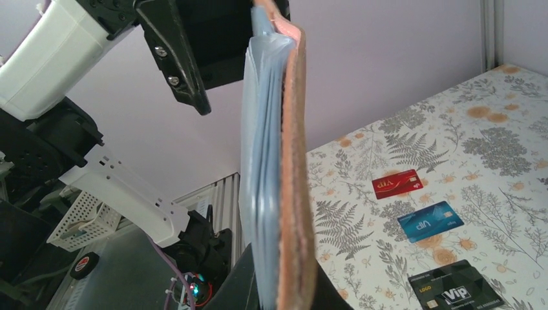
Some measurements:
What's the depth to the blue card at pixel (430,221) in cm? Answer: Approx. 45.5cm
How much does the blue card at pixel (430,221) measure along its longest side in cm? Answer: Approx. 8.4cm
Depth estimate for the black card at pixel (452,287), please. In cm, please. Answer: Approx. 37.3cm
